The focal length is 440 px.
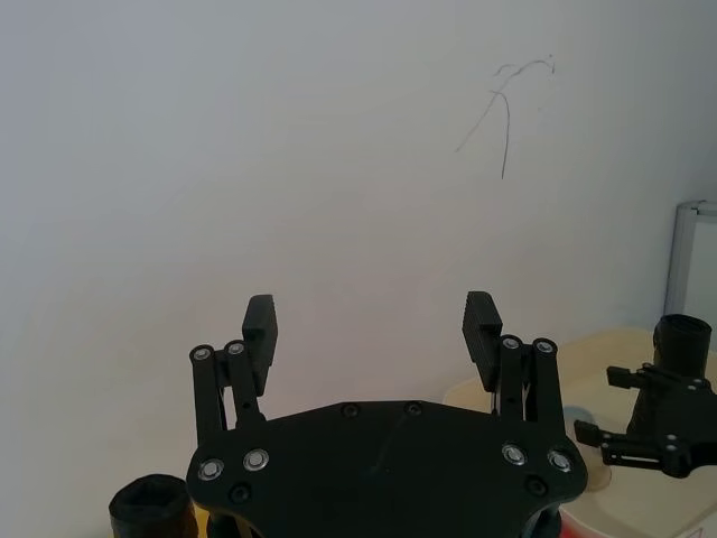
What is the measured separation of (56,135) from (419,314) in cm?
42.8

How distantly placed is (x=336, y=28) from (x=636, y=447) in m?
0.444

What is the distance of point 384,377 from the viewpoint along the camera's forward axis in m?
0.565

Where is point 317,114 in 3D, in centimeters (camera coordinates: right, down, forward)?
(-4.0, -15.7, 44.4)

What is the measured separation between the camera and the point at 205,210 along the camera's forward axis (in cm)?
41.6

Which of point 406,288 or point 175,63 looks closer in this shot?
point 175,63

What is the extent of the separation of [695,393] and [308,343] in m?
0.358

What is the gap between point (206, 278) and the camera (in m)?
0.430

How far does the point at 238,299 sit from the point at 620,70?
63.6 centimetres

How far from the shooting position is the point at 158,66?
368 mm

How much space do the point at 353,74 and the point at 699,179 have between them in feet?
2.493

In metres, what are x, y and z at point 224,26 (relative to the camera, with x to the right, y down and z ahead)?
(-0.116, -0.214, 0.383)

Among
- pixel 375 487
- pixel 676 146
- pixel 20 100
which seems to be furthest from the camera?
pixel 676 146

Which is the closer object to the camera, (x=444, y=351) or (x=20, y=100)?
(x=20, y=100)

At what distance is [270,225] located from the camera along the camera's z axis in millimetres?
451

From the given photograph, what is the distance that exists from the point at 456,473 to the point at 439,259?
490 millimetres

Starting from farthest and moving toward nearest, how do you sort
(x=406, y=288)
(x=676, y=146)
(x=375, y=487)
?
1. (x=676, y=146)
2. (x=406, y=288)
3. (x=375, y=487)

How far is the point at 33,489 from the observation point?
1.250 feet

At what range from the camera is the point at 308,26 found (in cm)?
41.7

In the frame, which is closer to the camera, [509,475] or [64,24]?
[509,475]

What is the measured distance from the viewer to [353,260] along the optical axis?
0.512m

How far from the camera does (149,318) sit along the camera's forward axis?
41.0 centimetres

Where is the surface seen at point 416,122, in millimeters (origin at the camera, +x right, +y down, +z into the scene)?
(67, -169, 504)
